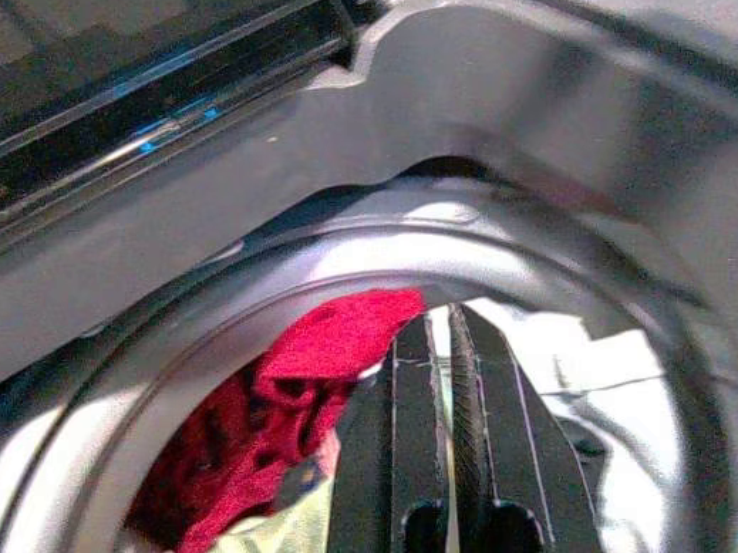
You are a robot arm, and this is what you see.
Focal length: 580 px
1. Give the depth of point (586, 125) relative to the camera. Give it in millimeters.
~250 millimeters
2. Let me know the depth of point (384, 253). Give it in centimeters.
~39.3 centimeters
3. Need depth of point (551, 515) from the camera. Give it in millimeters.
~67 millimeters
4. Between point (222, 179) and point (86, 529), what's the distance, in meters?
~0.241 meters
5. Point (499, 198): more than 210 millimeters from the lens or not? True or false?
true
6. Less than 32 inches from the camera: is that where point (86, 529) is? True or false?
true
